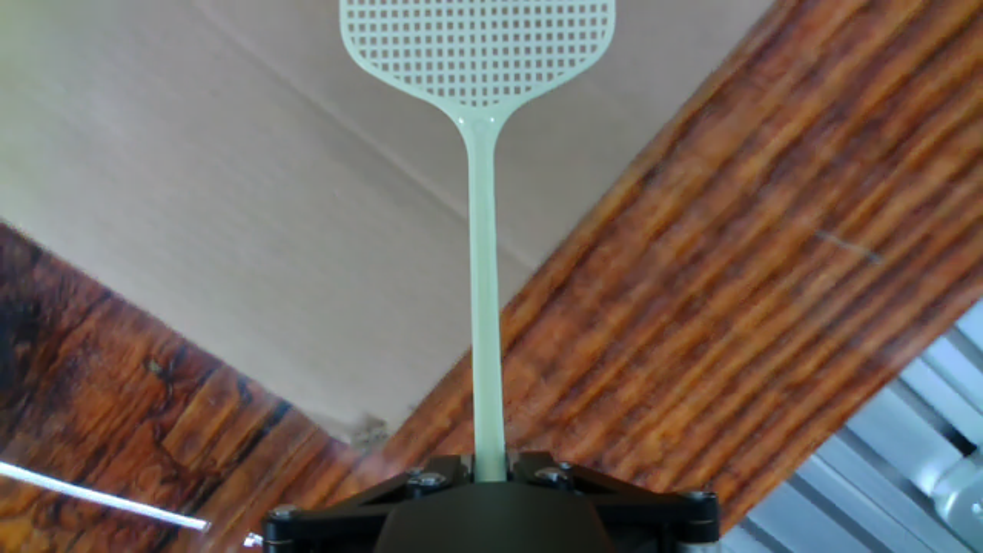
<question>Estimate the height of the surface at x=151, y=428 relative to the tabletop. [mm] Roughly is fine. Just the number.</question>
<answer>0</answer>
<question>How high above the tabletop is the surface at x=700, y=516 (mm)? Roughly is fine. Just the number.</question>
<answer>231</answer>
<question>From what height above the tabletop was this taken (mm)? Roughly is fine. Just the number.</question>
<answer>332</answer>
